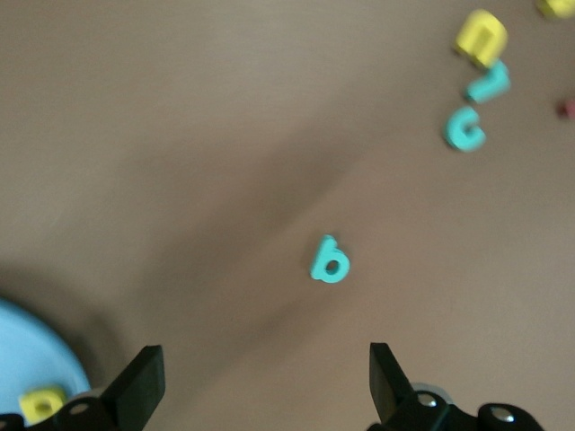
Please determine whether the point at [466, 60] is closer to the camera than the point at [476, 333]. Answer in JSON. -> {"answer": true}
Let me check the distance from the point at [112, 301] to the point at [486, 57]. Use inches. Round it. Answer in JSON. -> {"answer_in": 11}
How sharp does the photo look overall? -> Slightly soft and blurry
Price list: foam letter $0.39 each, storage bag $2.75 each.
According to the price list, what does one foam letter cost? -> $0.39
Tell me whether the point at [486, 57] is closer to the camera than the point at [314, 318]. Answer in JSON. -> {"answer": true}
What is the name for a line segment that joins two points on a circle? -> A line segment joining two points on a circle is called a chord.
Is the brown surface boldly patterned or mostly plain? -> It is mostly plain, with soft shadows across it.
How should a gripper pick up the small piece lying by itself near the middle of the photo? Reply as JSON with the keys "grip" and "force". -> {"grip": "close the jaws on its opposite outer edges", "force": "gentle"}
